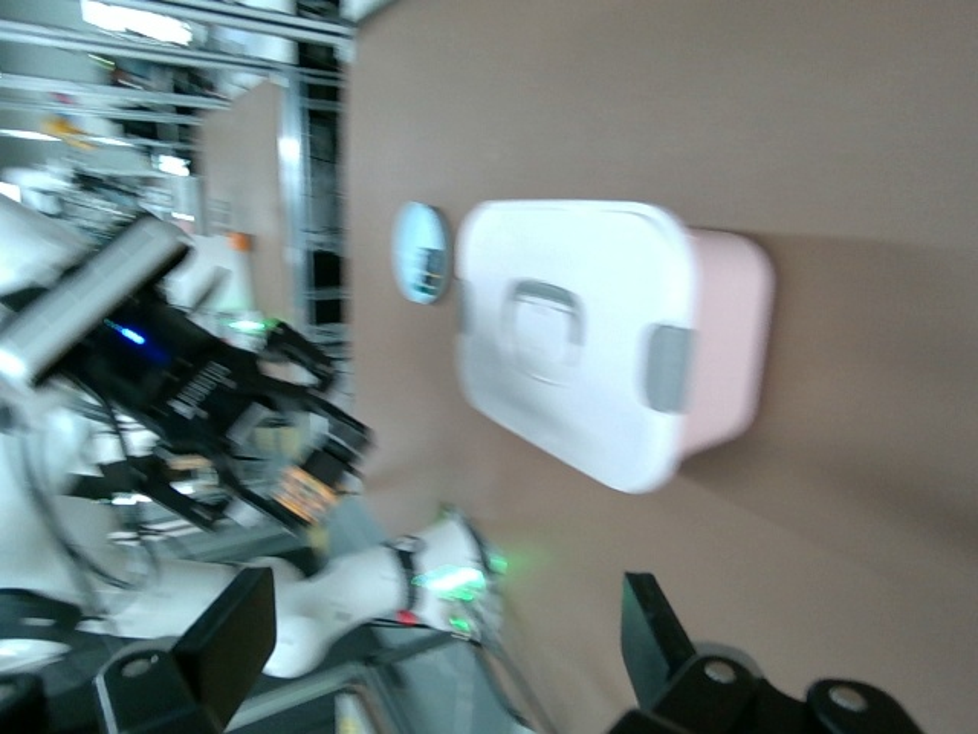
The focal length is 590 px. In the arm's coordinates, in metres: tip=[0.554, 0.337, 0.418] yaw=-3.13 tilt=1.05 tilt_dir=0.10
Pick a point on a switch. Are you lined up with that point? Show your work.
Switch: at (304, 494)
Where the gripper would land, going straight down: right of the image
Error right in the image ≈ -0.232 m
Error up in the image ≈ -0.058 m
Image right, in the arm's axes = (cos(yaw), sin(yaw)) = (cos(-3.13), sin(-3.13)) = (-1.000, -0.012)
Image up, in the arm's axes = (-sin(yaw), cos(yaw)) = (0.012, -1.000)
Move = error right × image right + error up × image up = -0.232 × (-1.000, -0.012) + (-0.058) × (0.012, -1.000) = (0.231, 0.061) m
Goal = tip + move = (0.554, 0.337) + (0.231, 0.061) = (0.785, 0.398) m
Distance to move = √(0.231² + 0.061²) = 0.239 m
Lined up (within 0.02 m)? 0.239 ≥ 0.02, so no
